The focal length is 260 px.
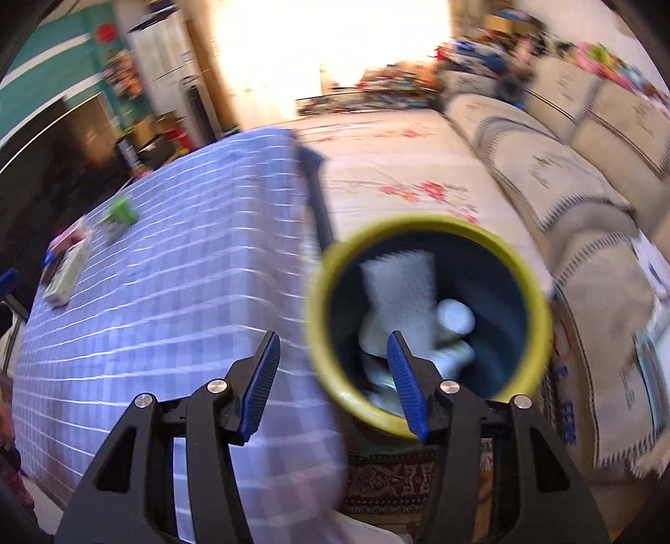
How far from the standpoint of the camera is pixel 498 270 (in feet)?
0.789

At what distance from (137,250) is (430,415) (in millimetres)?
346

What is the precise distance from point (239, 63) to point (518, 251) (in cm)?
280.1

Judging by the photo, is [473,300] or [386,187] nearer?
[473,300]

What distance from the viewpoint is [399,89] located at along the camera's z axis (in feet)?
5.904

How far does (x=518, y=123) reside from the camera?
0.930m

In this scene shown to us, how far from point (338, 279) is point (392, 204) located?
2.813 feet

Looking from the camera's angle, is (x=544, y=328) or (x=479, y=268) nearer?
(x=544, y=328)

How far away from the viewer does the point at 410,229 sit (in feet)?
0.916

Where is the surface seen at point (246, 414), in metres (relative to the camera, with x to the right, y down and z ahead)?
(-0.026, 0.043, 0.067)

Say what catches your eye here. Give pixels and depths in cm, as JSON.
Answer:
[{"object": "white cup", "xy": [454, 316], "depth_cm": 31.0}, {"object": "yellow-rimmed dark blue trash bin", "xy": [431, 318], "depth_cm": 30.4}, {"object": "floral floor mat", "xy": [398, 168], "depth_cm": 122.1}]

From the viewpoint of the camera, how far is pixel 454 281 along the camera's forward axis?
30.1 centimetres

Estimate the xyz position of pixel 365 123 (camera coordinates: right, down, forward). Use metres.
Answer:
(0.250, -1.147, 1.710)

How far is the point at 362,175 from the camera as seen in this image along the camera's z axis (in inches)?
47.59

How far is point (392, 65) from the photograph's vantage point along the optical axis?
1.838 metres

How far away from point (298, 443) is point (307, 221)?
276mm

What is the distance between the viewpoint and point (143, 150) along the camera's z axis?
1423 mm

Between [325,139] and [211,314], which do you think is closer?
[211,314]
